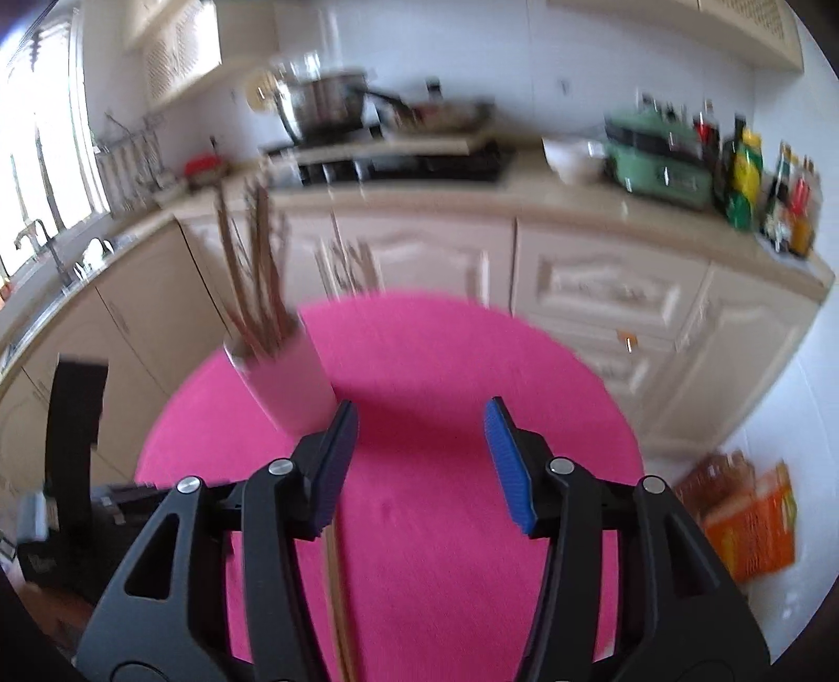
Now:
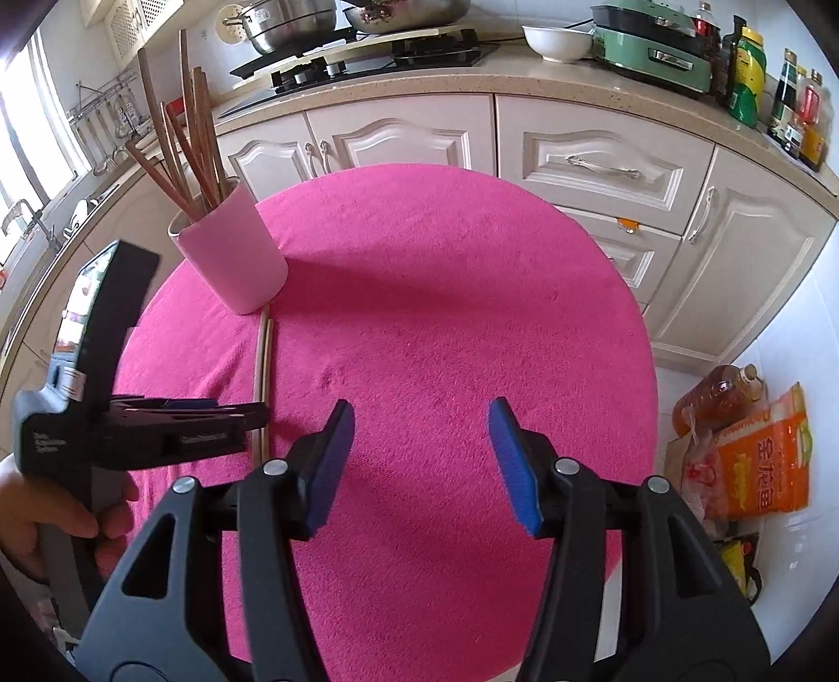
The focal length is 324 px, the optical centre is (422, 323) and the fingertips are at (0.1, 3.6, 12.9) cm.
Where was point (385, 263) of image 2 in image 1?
[429, 406]
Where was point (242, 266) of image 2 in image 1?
[300, 399]
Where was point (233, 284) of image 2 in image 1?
[288, 411]
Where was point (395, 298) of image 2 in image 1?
[442, 441]
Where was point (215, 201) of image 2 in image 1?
[279, 337]
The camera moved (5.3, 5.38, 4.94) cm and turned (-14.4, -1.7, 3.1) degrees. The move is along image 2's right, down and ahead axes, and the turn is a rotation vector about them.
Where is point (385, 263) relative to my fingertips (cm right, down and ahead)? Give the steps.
Match in image 1: (429, 406)
Lens distortion: small
Without the rotation = (429, 406) rotated by (14.4, 1.7, -3.1) degrees = (440, 322)
Parallax in y = 322 - 263 = 59 px
Pixels from centre = 322 - 323 = -1 px
Depth = (focal length * move down - pixels from centre * move ahead) / parallax = (324 * 5.38 - (-1) * 4.94) / 59 = (1743.12 - (-4.94)) / 59 = 1748.06 / 59 = 29.6 cm
Right of the camera = (x - centre x) * depth / focal length = (385 - 422) * 29.6 / 324 = -3.4 cm
Down from the camera = (y - centre y) * depth / focal length = (263 - 323) * 29.6 / 324 = -5.5 cm
From the fingertips = (right, down, depth) - fingertips = (-3.4, -5.5, 29.6) - (0.1, 3.6, 12.9) = (-3.5, -9.1, 16.7) cm
Would closing now pinch that exact spot? no
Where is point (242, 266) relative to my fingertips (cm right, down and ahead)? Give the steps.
Match in image 1: (300, 399)
Lens distortion: too large to triangulate
Depth by eye ~ 24.8 cm
Right of the camera ~ -15.6 cm
Down from the camera ~ -4.9 cm
From the fingertips = (right, down, depth) - fingertips = (-15.6, -4.9, 24.8) - (0.1, 3.6, 12.9) = (-15.7, -8.5, 11.9) cm
Would closing now pinch that exact spot? no
